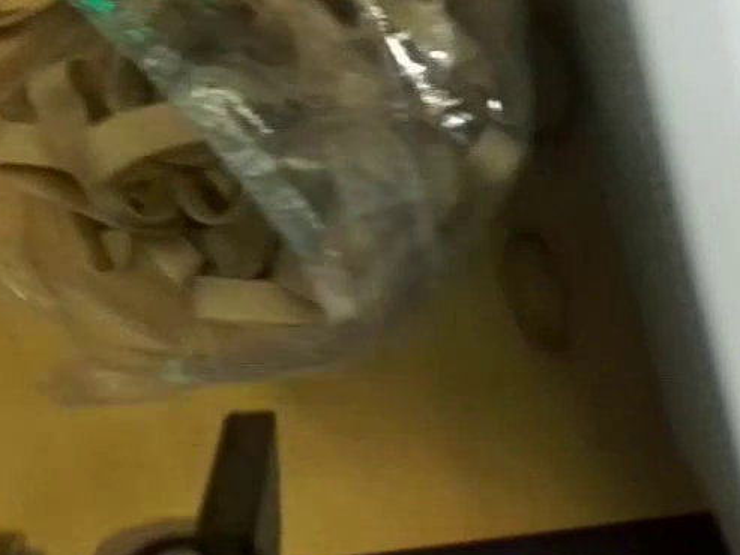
Operator: What depth would a depth sensor at the camera report for the surface at 500,531?
[A] 53 centimetres
[B] 25 centimetres
Robot: A
Operator: What distance is the surface at 637,461 from the camera at?
[A] 50 centimetres
[B] 29 centimetres
Robot: A
Operator: Give me the depth of the surface at 224,21.
[A] 51 centimetres
[B] 25 centimetres
Robot: B
